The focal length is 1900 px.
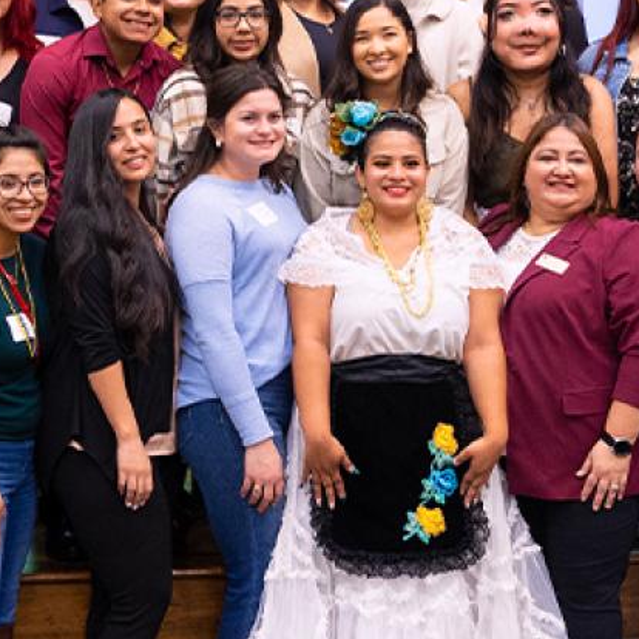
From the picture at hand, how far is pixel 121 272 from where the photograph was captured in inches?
147

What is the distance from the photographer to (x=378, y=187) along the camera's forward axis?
12.6ft

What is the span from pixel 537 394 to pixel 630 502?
0.29 m

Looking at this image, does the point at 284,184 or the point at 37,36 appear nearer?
the point at 284,184

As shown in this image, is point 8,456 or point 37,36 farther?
point 37,36

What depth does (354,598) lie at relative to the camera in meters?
3.80

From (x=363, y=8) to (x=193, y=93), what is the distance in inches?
16.4

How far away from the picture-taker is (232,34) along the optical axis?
4.17m

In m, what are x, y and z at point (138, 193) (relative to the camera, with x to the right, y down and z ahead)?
(-0.37, -0.26, 3.90)

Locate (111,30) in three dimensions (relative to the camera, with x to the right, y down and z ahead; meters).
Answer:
(-0.47, -0.65, 4.23)

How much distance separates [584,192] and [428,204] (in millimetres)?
320

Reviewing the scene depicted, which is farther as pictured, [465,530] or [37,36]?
[37,36]

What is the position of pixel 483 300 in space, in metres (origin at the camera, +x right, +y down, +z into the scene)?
(0.33, -0.04, 3.81)

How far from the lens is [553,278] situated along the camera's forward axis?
3872 mm

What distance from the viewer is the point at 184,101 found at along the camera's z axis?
4.13 meters

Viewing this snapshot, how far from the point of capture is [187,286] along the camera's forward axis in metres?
3.84

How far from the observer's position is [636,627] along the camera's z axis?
13.8ft

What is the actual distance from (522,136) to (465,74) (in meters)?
0.51

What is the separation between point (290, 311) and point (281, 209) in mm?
238

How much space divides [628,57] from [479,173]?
0.52 meters

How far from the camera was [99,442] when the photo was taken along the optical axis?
12.3ft
